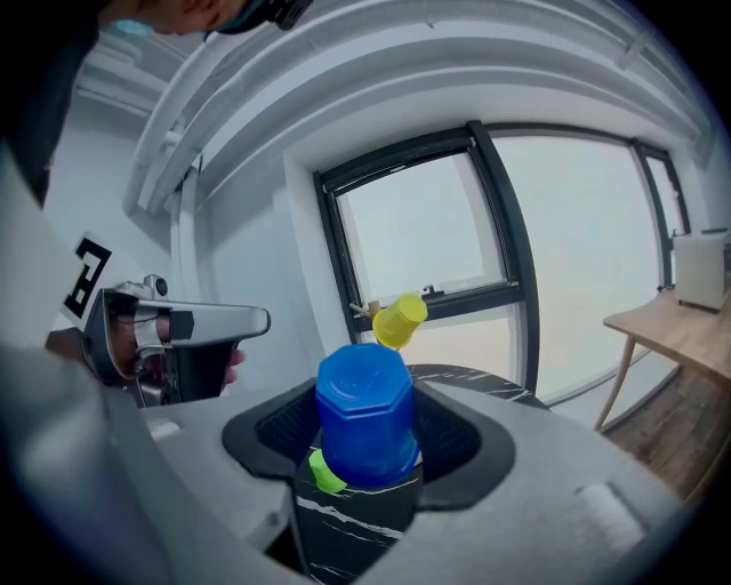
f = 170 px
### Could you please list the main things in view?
Blue cup, yellow cup, green object, gripper jaws, another hand-held device, black-and-white marker, dark table, wooden table, windows, ceiling pipes

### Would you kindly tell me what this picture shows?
A gripper holds an upside-down blue cup above a dark table in a bright room with large windows, while another hand-held device is visible at the left.

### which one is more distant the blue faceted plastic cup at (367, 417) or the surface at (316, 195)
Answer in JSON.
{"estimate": "surface at (316, 195)"}

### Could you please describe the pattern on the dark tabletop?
White marble-like veins

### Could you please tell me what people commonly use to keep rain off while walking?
An umbrella

